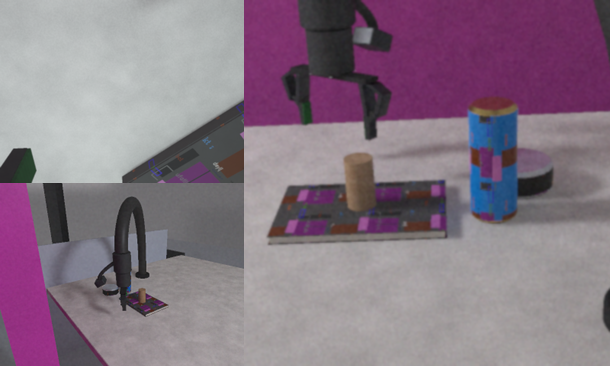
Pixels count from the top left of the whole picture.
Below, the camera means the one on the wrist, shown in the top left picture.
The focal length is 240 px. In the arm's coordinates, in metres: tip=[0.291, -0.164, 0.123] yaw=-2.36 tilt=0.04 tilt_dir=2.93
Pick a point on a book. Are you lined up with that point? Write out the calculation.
Book: pixel (210, 149)
Where the gripper would land: (136, 91)
Offset right in the image ≈ 0.054 m
Offset up in the image ≈ -0.048 m
Image right, in the arm's axes = (cos(yaw), sin(yaw)) = (cos(-2.36), sin(-2.36)) = (-0.710, -0.704)
Image up, in the arm's axes = (-sin(yaw), cos(yaw)) = (0.704, -0.710)
Move = offset right · image right + offset up · image up = 0.054 · (-0.710, -0.704) + (-0.048) · (0.704, -0.710) = (-0.072, -0.004) m
Target = tip + move = (0.291, -0.164) + (-0.072, -0.004) = (0.219, -0.168) m
Distance to move = √((-0.072)² + (-0.004)²) = 0.072 m
Lined up (within 0.02 m)? 0.072 ≥ 0.02, so no
